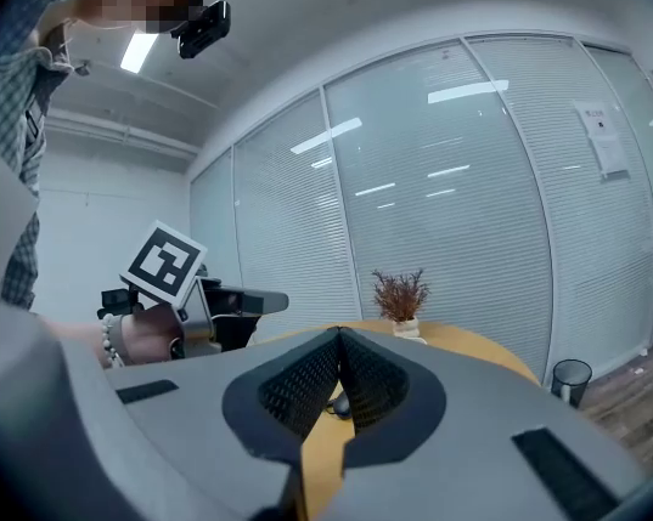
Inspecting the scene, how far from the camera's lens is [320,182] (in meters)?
1.086

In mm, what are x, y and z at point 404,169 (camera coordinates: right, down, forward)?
(402, -472, 830)

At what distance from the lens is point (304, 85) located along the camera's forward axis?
1.068 m

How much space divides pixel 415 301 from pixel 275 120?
5.297 ft

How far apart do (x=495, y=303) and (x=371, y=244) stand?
702mm

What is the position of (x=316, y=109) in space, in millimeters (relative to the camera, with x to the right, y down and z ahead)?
(-89, -1055, 1049)

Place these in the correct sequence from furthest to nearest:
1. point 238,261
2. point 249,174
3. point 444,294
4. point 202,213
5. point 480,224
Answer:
point 202,213 → point 238,261 → point 249,174 → point 444,294 → point 480,224

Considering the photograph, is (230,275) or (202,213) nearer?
(230,275)

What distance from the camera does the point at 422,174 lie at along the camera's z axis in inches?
31.03

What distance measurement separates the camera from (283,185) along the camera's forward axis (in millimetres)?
1233

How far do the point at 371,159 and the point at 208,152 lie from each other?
200.5 cm

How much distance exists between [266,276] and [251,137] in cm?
123.5

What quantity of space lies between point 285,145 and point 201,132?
5.873 ft

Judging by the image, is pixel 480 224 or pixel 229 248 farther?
pixel 229 248

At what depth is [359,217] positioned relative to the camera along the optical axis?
0.987 metres

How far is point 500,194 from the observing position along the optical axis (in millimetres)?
610

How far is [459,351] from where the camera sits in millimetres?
438

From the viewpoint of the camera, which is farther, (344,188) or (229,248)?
(229,248)

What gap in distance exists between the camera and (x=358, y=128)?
92.6 centimetres

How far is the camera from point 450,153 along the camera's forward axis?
700mm

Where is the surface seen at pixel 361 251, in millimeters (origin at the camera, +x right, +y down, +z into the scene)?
(195, -46, 1000)

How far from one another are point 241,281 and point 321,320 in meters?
0.833

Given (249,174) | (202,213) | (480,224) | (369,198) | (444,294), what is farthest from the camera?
(202,213)
